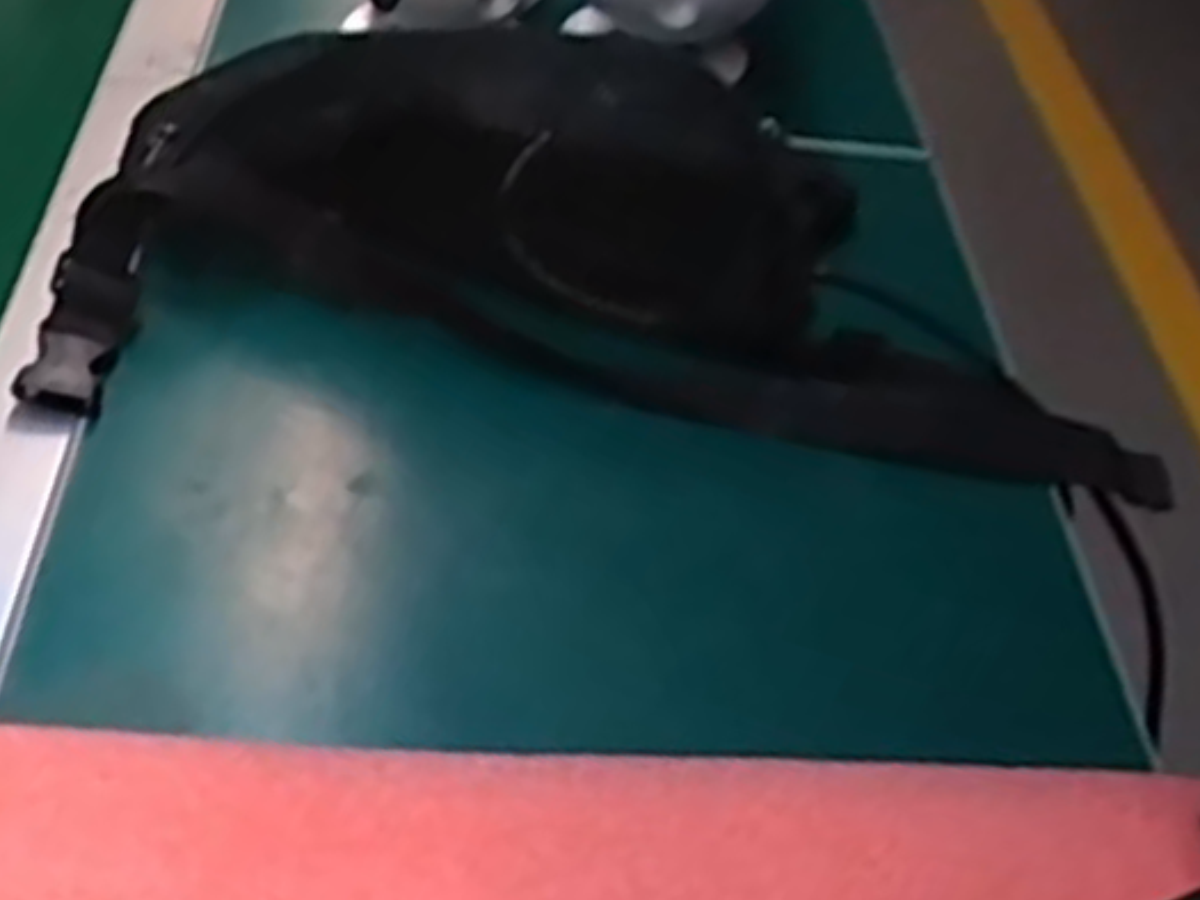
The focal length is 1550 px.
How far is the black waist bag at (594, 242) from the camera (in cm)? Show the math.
Edge pixels: (13, 386), (1175, 495)
Physical size ≈ 43.9 cm
Size in the image = √((1175 - 13)² + (495 - 386)²) = 1167 px
Depth = focal length × physical size / size in the image = 1550 × 43.9 / 1167 = 58.3 cm
